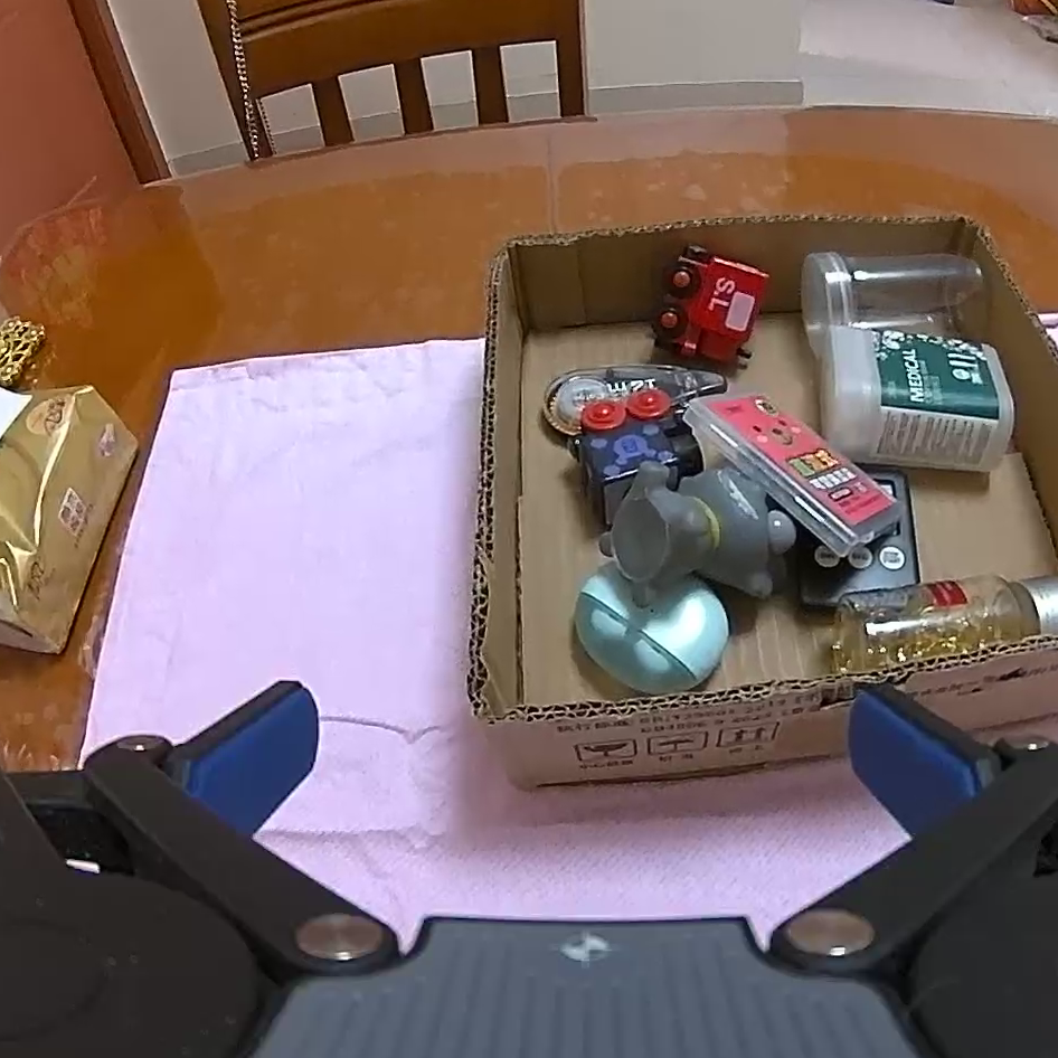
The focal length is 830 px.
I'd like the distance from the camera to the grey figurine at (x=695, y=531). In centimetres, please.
That's 28.3 cm.
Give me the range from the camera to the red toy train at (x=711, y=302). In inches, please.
Roughly 15.2 in.
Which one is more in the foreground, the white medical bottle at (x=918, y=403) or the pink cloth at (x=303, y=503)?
The white medical bottle is the nearer one.
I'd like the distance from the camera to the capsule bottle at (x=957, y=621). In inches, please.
About 10.6 in from the camera.
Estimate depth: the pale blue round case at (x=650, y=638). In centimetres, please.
30.0 cm.
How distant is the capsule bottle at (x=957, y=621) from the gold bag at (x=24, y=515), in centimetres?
approx 40.4 cm
